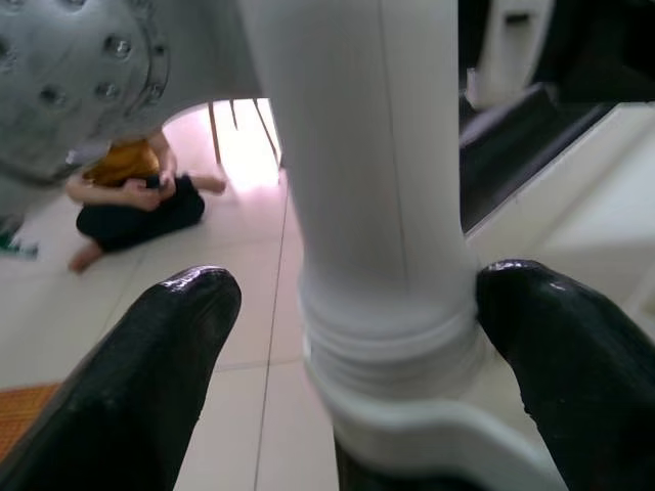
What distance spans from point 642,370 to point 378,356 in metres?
0.048

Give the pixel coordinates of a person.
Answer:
(138, 194)

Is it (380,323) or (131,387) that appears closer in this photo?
(131,387)

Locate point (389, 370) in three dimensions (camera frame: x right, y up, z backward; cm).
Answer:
(1.4, -3.0, -9.4)

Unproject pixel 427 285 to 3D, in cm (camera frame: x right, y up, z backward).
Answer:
(2.2, -1.0, -8.9)

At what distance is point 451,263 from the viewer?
0.090 metres

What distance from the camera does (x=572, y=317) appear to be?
0.230 feet

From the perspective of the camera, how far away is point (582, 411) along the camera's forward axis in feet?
0.219

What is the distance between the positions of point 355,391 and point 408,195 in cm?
5.2

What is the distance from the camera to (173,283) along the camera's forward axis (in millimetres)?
85

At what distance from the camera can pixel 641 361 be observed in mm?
61

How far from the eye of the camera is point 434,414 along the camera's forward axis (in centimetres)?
9.9

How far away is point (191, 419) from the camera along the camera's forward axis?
0.076 m

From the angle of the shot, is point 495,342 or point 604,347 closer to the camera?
point 604,347

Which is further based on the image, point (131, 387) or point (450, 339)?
point (450, 339)

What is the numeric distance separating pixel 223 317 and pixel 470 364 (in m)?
0.060

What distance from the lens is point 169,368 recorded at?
0.219 ft
